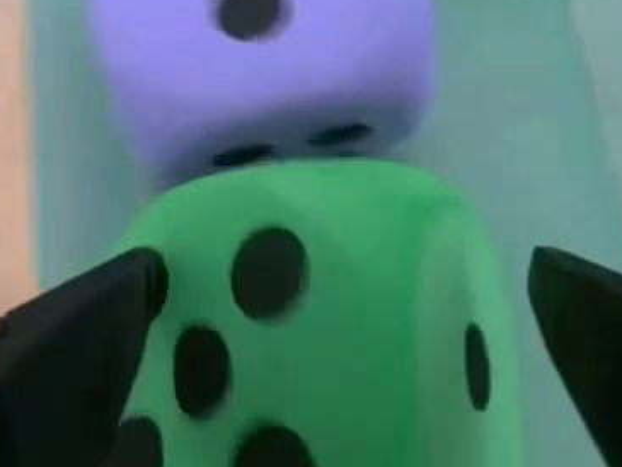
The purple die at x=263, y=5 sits 12.3 cm from the camera.
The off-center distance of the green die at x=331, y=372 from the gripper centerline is 0.3 cm left.
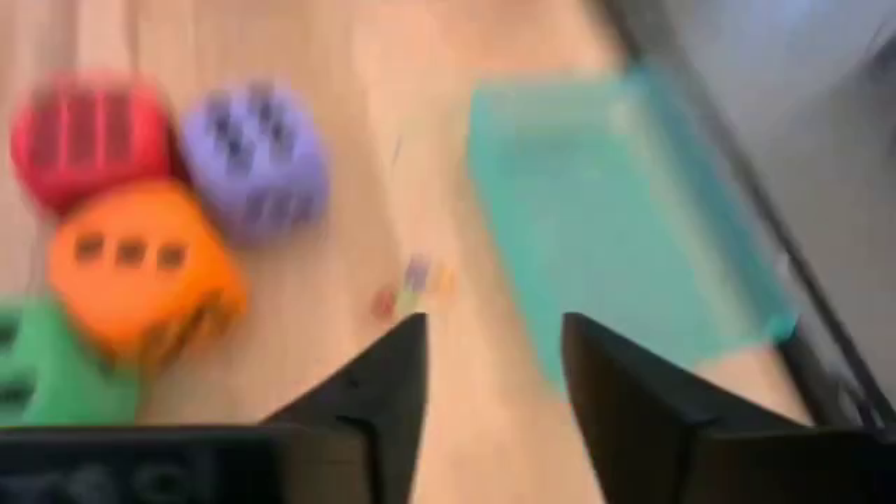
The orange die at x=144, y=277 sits 24.5 cm from the camera.
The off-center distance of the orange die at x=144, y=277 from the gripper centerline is 17.8 cm left.
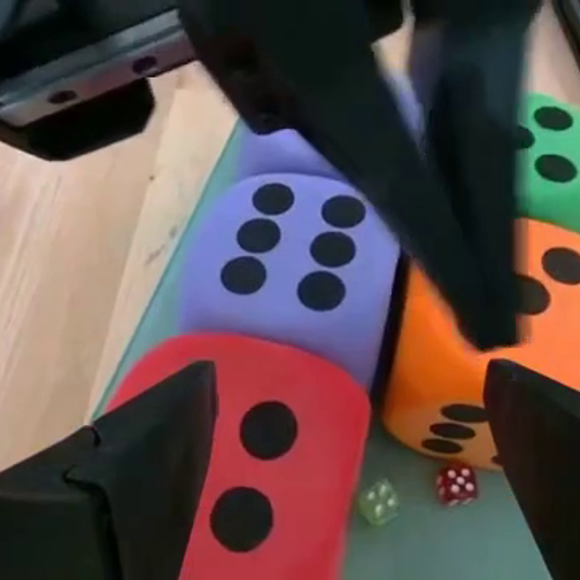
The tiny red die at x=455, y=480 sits 22.4 cm from the camera.
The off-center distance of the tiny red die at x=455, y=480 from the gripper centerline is 5.6 cm right.
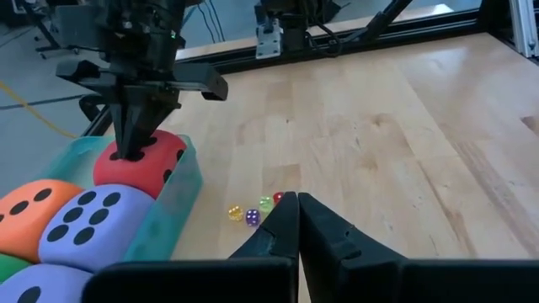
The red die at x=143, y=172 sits 27.1 cm from the camera.
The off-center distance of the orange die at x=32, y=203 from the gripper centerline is 24.5 cm left.
